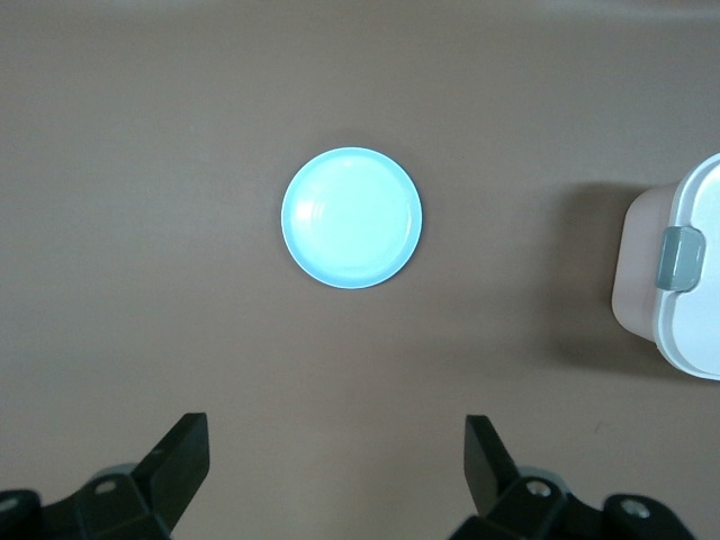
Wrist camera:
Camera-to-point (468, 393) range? 0.611 m
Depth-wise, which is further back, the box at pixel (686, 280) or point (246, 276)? point (246, 276)
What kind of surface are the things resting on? A plain, smooth grey-brown surface
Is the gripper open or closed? The gripper is open.
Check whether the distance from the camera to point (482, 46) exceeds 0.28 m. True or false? true
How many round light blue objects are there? There is one round light blue object.
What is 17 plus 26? 17 plus 26 is 43.
